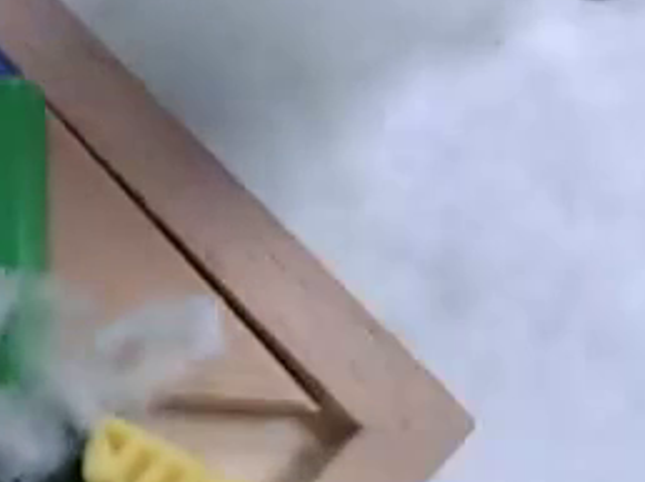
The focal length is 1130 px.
### What's nearer the camera in this picture, the spot at <48, 143> or the spot at <621, 56>?
spot at <48, 143>

### From this vantage point, how far off is the spot at <506, 280> (inches)? Number only.
5.8

### does the camera sit more than 4 in from the spot at <191, 430>
yes

### Please compute the straight-line distance between the spot at <483, 146> and the spot at <138, 68>. Give it in inches. Number only.
1.8

### What is the Euclidean distance between the spot at <621, 56> and the spot at <506, 280> (inches)? Number only.
1.4

### Report the depth value at the spot at <138, 68>. Give it in inches. Number only.
5.5

### What is the distance between the camera and the spot at <483, 146> (inches)? Number only.
5.9

